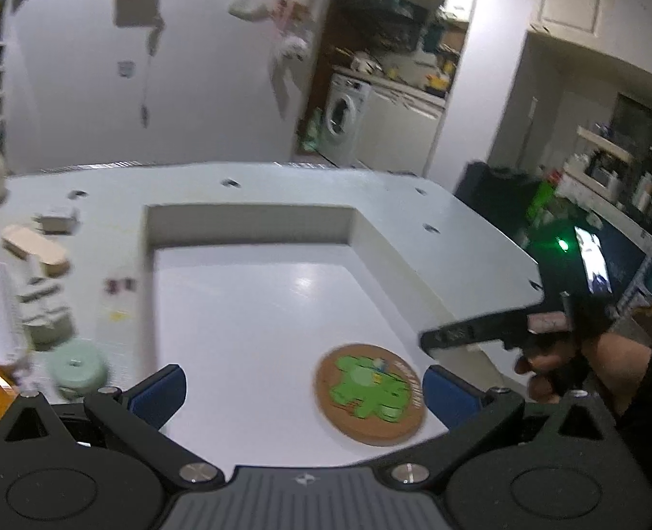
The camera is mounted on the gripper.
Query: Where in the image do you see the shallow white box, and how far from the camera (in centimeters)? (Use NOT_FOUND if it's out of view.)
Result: <252, 222>, 42.4 cm
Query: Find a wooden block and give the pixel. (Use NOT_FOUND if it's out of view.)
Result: <35, 245>
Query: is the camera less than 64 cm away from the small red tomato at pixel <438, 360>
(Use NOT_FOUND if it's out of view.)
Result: NOT_FOUND
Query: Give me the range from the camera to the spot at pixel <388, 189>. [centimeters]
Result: 72.1 cm
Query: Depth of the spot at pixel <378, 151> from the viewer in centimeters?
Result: 259.9 cm
